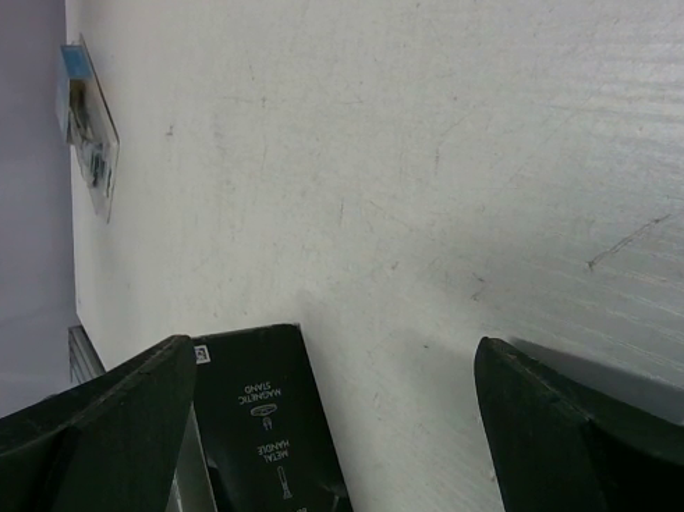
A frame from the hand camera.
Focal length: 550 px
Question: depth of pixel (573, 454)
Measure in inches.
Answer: approximately 3.3 inches

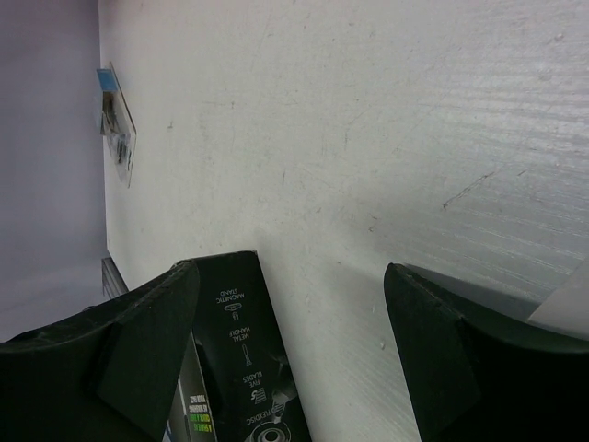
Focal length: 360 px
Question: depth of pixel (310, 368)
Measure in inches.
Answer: approximately 8.0 inches

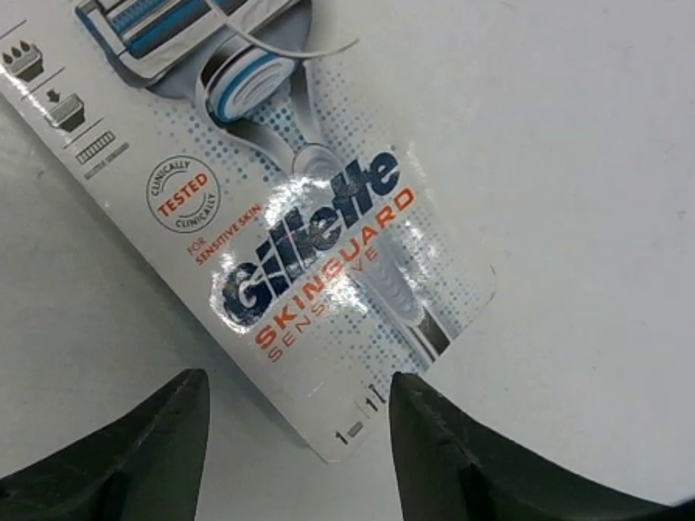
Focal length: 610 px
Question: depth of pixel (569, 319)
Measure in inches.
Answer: approximately 13.0 inches

